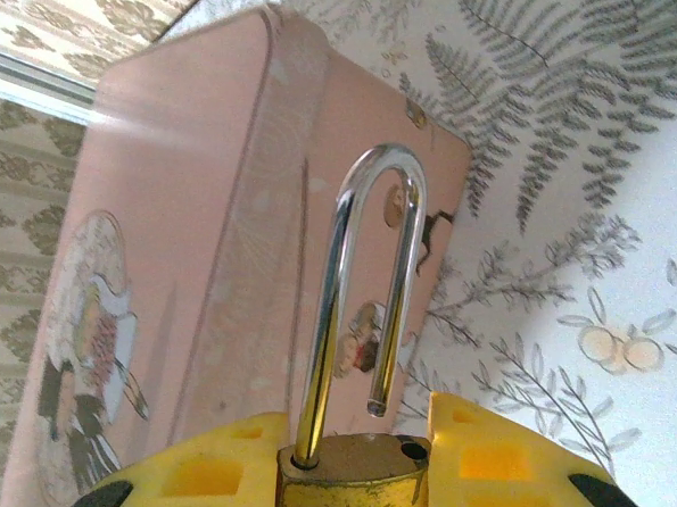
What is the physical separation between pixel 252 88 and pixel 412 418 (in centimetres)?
7.9

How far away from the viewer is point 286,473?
2.81 inches

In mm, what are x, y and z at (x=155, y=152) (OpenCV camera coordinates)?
(-60, -33, 146)

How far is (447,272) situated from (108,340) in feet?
0.403

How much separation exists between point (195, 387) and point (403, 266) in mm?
57

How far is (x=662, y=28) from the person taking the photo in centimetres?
12.0

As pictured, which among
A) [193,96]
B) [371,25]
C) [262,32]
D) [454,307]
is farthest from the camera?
[371,25]

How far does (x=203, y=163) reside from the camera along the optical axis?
0.382ft

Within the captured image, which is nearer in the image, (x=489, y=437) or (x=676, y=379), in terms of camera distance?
(x=489, y=437)

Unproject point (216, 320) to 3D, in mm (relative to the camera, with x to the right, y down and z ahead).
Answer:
(-28, 16, 104)

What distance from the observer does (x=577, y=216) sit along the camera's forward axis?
0.421ft

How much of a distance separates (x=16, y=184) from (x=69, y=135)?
0.097 meters

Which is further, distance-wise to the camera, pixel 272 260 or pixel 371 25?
pixel 371 25

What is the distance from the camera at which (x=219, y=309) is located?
0.103m

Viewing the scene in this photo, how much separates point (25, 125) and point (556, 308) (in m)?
0.686

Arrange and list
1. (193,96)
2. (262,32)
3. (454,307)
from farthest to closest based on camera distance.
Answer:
(454,307)
(193,96)
(262,32)

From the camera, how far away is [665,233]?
4.41 inches

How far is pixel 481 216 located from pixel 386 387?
0.255 feet

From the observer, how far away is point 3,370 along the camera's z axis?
558 mm

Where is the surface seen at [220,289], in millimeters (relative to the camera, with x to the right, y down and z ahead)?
(-27, 8, 103)

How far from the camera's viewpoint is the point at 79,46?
0.511 metres

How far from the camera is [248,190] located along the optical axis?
0.102 meters

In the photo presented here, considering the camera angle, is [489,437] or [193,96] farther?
[193,96]
